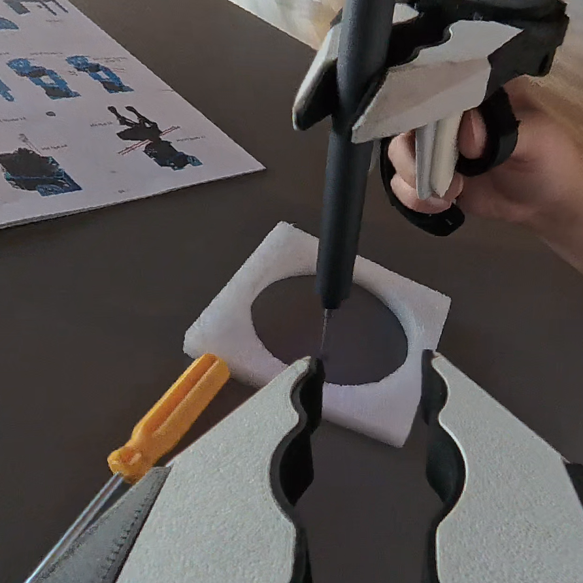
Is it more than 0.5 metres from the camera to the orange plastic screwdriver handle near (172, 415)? No
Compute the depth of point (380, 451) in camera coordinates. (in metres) About 0.243 metres.
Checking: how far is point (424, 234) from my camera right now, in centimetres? Close to 39.5 centimetres.
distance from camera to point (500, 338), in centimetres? Point (500, 338) sits about 32.3 centimetres away.
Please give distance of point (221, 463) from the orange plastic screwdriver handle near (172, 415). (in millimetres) Approximately 136 millimetres.
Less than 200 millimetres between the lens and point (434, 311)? No
